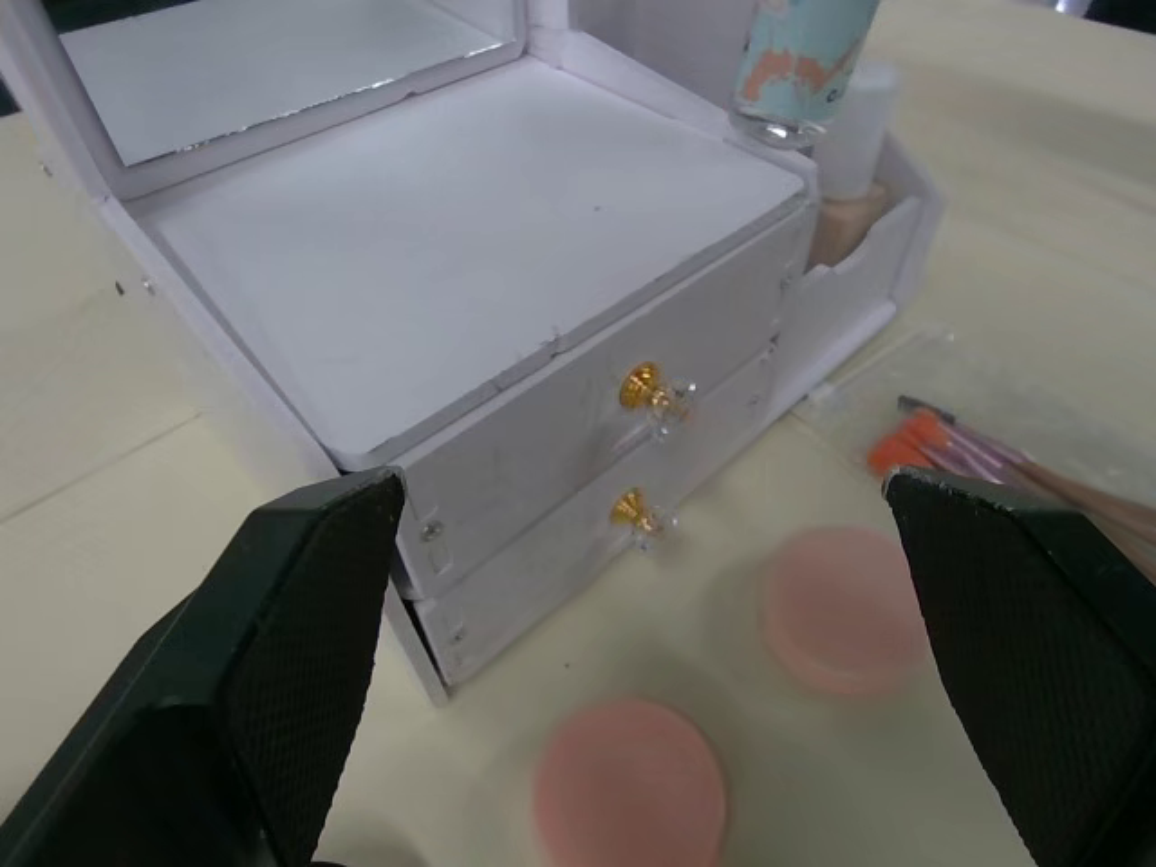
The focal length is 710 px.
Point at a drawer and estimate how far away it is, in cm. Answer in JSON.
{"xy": [560, 555], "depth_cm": 21.6}
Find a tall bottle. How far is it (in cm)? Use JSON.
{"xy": [804, 44], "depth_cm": 19.6}
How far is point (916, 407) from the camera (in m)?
0.30
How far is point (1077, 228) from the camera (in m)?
0.39
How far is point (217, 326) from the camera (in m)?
0.16
